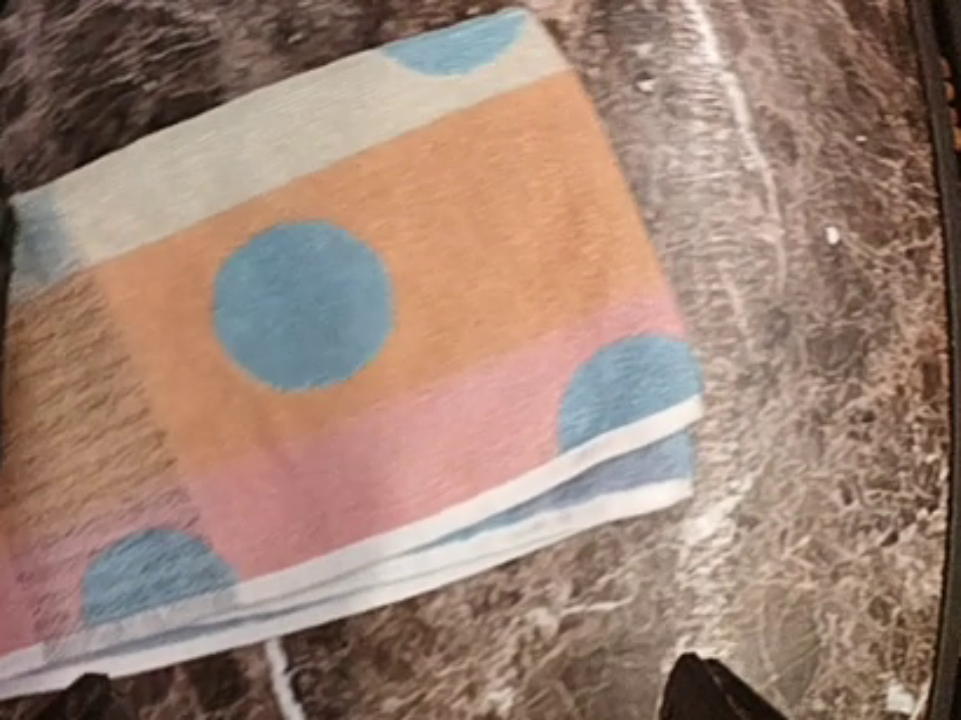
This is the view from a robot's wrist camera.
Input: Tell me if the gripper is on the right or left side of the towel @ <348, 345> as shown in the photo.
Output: right
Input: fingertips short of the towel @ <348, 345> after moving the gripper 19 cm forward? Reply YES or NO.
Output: NO
